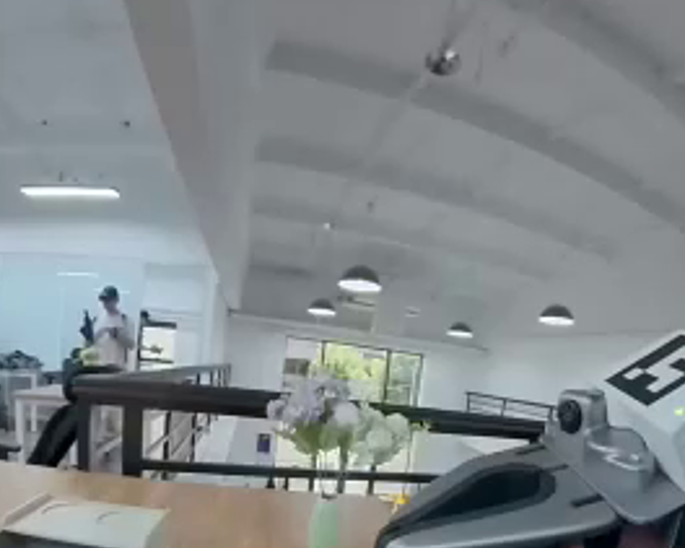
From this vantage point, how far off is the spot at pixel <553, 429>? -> The depth is 0.19 m.
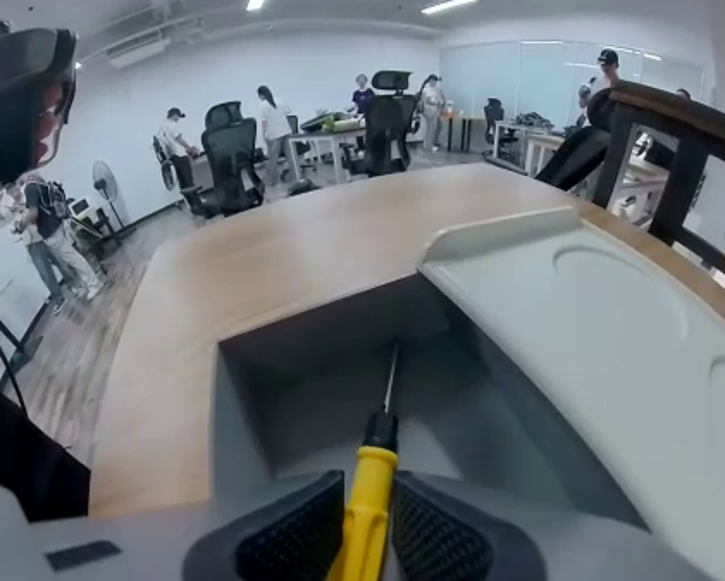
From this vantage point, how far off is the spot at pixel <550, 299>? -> The depth is 0.10 m.
